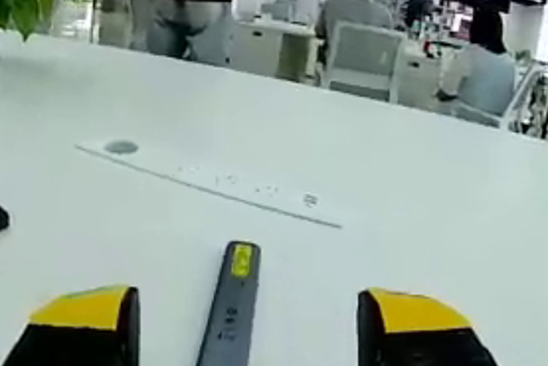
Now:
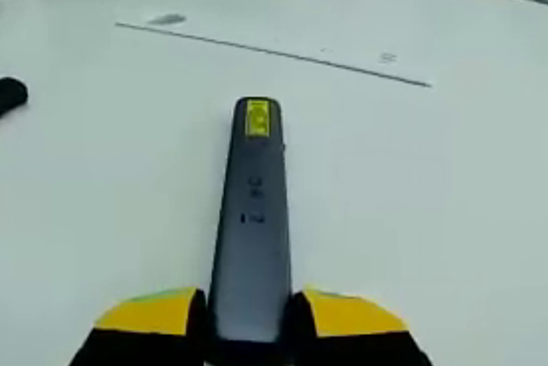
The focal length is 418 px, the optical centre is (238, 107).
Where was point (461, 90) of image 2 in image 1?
[374, 230]
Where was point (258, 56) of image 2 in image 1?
[202, 195]
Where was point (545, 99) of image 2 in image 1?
[448, 233]
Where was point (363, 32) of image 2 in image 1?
[293, 170]
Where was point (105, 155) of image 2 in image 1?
[85, 288]
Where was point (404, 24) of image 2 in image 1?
[331, 158]
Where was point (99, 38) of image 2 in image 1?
[62, 161]
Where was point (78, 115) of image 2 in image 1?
[55, 246]
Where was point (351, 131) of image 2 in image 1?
[278, 274]
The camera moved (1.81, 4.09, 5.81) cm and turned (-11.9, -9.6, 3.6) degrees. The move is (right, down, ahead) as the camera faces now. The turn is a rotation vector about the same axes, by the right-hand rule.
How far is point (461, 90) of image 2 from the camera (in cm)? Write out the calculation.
In image 1: (374, 230)
Lens distortion: too large to triangulate
Estimated depth ≈ 27.3 cm
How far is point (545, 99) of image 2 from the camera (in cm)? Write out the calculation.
In image 1: (448, 233)
Lens distortion: too large to triangulate
Estimated depth ≈ 26.4 cm
